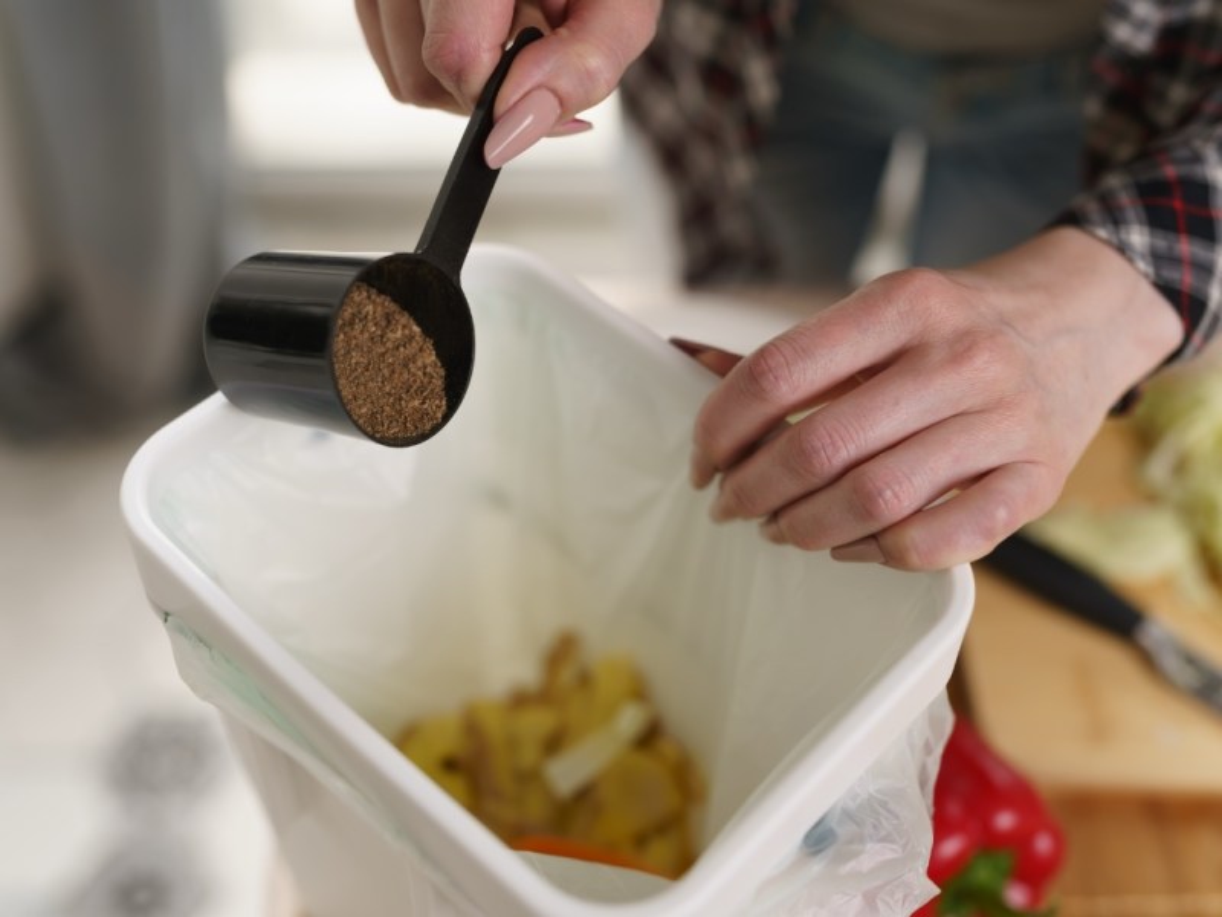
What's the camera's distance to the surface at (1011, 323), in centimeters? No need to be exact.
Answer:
40 centimeters.
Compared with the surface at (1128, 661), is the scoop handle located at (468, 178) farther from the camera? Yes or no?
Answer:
no
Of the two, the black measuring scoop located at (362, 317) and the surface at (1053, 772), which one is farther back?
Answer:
The surface at (1053, 772), it's more distant.
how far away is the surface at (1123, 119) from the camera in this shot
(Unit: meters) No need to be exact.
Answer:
Somewhere near 0.53 meters.
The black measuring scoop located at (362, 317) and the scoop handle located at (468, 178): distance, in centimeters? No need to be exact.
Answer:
That's roughly 4 centimeters.
